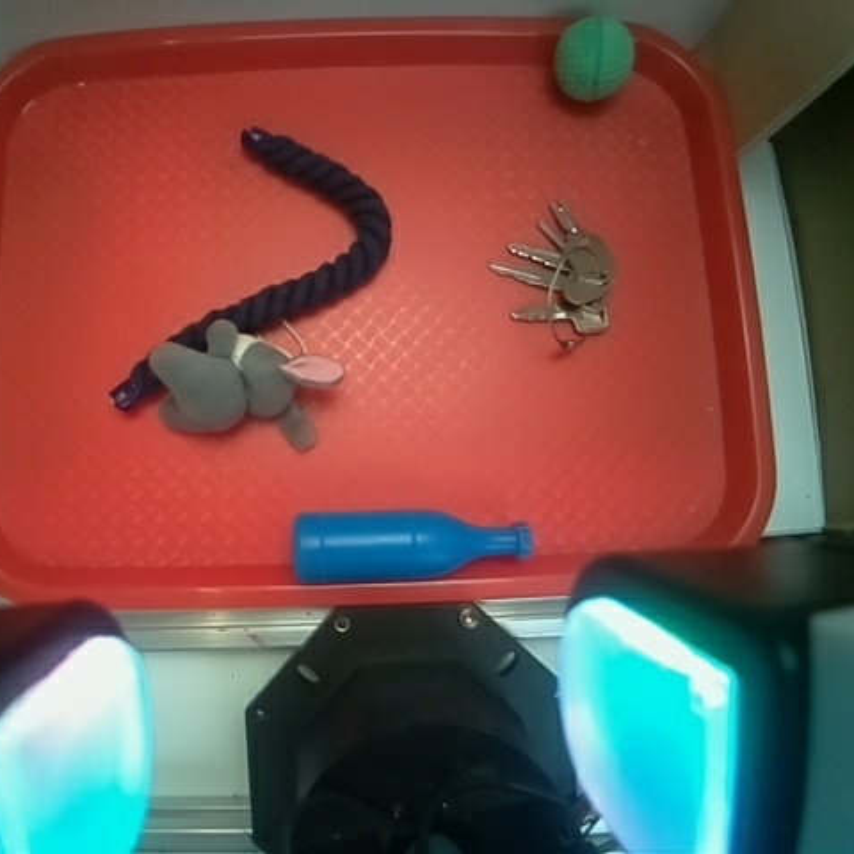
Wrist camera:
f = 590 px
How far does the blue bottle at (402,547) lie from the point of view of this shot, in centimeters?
26.9 centimeters

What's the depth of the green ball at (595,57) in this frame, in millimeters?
286 millimeters

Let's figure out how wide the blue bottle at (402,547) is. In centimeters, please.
3.2 centimeters

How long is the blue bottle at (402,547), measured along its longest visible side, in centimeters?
11.4 centimeters

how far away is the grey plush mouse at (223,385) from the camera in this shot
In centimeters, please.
27.7 centimeters

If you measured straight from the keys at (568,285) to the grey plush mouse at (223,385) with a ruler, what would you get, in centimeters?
18.3 centimeters

